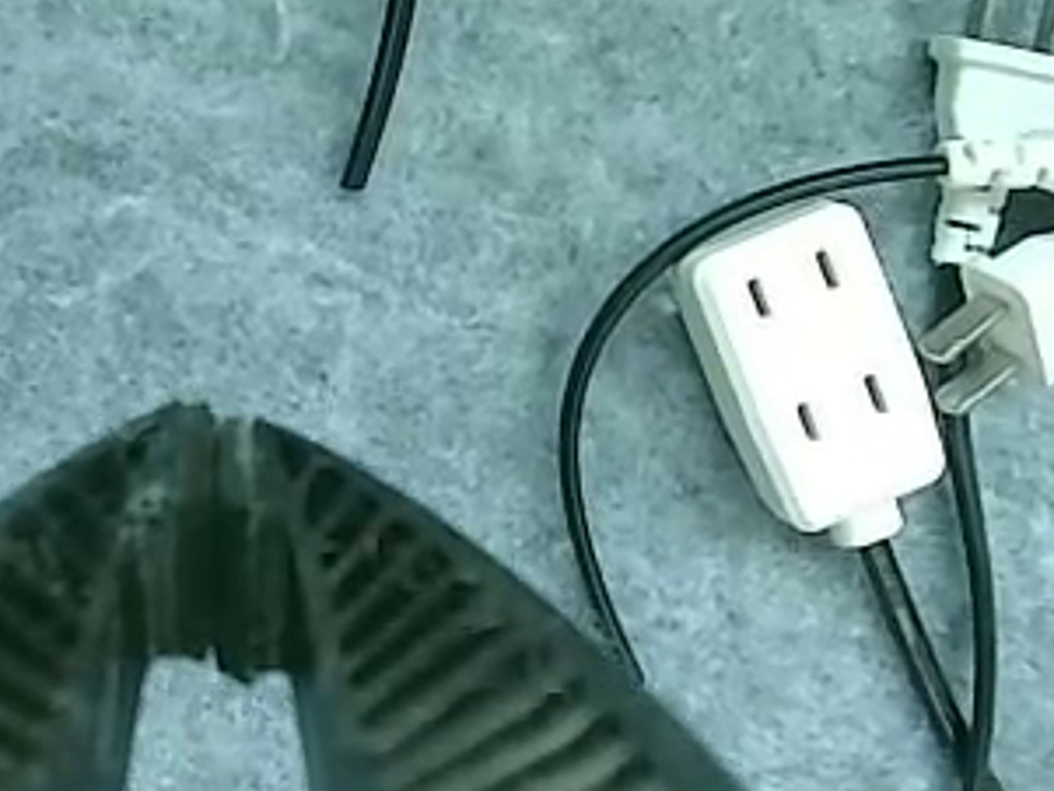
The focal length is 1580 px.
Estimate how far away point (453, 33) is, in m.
0.275
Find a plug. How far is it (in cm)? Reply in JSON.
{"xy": [796, 327], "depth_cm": 25.4}
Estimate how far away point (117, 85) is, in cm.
27.2
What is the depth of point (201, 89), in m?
0.273
